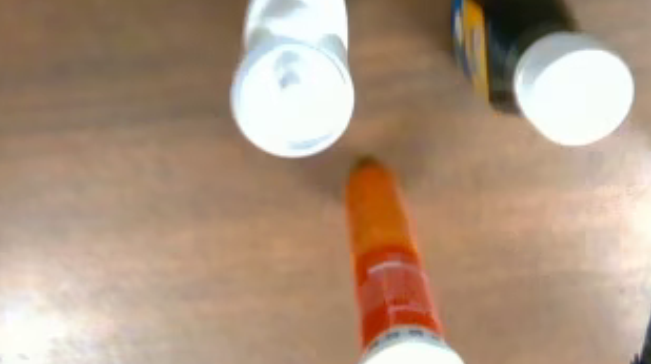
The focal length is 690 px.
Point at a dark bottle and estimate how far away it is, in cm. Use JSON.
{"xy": [548, 74], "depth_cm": 19.5}
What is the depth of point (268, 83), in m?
0.164
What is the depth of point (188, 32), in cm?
30.3
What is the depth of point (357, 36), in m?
0.304
